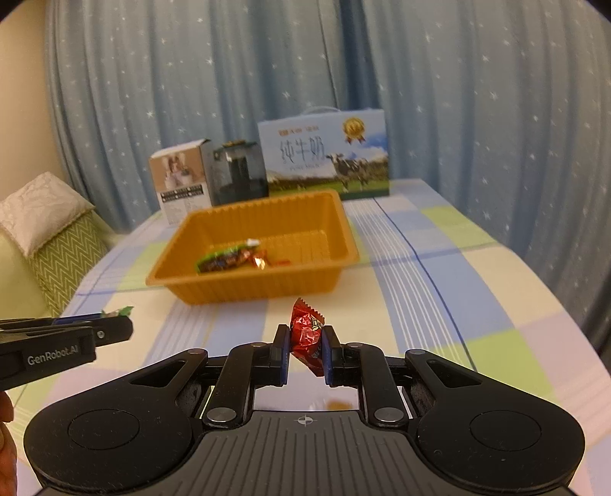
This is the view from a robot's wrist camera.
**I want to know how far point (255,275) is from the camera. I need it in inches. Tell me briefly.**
The depth of point (255,275) is 12.7 inches.

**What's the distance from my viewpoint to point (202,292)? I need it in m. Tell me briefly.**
Along the camera's viewing axis, point (202,292) is 0.358 metres out.

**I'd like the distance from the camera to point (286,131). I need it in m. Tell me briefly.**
The estimated depth of point (286,131) from the camera is 0.560 metres.

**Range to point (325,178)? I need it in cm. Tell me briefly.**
From where the picture was taken, point (325,178) is about 61.4 centimetres away.

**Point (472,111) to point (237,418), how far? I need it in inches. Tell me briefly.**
Point (472,111) and point (237,418) are 34.4 inches apart.

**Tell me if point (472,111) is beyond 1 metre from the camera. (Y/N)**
N.

